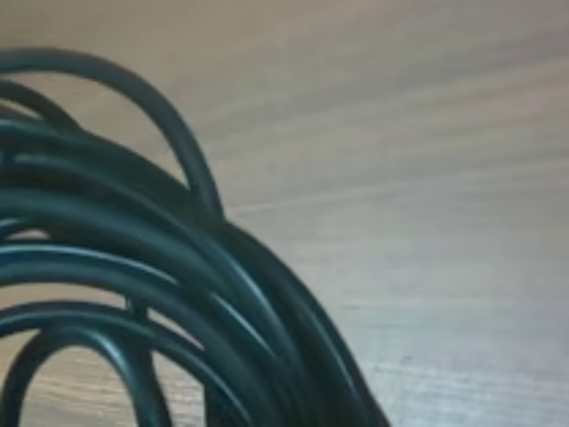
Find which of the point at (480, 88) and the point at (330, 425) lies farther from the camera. That would be the point at (480, 88).
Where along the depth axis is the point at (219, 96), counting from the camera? That's 18.3 inches.
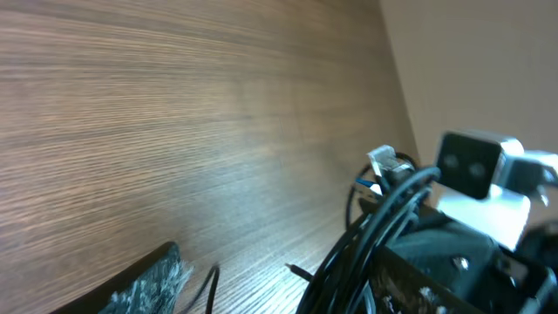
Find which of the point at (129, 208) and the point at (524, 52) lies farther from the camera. That would be the point at (524, 52).
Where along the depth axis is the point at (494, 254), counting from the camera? That's 6.6 inches.
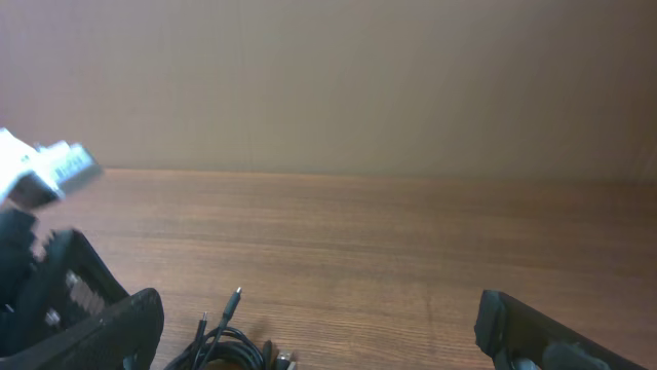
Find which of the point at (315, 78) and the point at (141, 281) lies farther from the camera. That would be the point at (315, 78).
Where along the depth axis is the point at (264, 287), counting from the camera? That's 14.4 inches.
